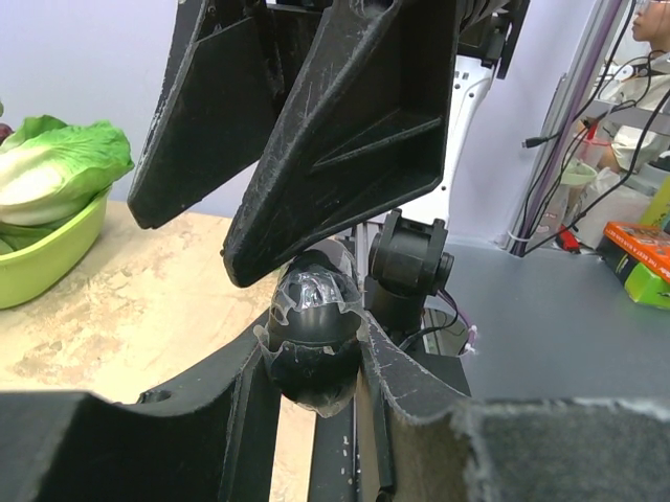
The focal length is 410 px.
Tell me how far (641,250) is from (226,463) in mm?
800

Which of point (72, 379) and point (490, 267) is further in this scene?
point (490, 267)

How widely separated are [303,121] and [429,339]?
0.442 metres

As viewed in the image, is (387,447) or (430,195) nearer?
(387,447)

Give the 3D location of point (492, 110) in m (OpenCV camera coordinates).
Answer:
(0.246, -0.235, 0.661)

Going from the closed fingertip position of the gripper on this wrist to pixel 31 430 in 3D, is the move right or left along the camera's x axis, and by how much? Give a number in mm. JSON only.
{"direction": "left", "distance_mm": 16}

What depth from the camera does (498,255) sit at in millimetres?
735

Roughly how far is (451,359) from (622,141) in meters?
0.547

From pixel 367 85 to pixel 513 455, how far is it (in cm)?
10.7

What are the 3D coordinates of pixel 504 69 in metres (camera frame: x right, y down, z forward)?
(0.186, -0.212, 0.463)

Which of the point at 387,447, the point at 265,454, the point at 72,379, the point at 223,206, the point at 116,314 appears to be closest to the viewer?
the point at 387,447

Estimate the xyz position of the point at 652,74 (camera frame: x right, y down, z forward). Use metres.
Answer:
(0.490, -0.283, 0.637)

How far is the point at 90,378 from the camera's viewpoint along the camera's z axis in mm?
390

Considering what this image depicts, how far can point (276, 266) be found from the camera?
0.119 meters

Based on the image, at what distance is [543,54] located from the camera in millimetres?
618

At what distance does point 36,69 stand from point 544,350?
877 mm

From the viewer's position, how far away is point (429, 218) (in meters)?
0.433

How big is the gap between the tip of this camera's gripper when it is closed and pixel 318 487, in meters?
0.250

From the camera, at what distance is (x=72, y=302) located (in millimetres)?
476

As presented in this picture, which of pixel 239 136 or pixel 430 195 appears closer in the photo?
pixel 239 136

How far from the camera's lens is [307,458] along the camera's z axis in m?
0.355

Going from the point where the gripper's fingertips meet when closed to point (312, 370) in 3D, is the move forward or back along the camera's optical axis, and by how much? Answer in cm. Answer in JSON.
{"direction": "back", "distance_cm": 5.3}

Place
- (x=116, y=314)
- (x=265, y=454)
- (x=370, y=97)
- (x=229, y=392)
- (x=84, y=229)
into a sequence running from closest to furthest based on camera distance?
1. (x=229, y=392)
2. (x=265, y=454)
3. (x=370, y=97)
4. (x=116, y=314)
5. (x=84, y=229)

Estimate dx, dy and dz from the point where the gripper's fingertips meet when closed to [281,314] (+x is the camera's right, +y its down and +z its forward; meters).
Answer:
(-0.007, -0.009, -0.046)

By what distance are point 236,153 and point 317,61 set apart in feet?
0.210

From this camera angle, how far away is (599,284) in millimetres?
696

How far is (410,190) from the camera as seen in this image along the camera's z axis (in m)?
0.140
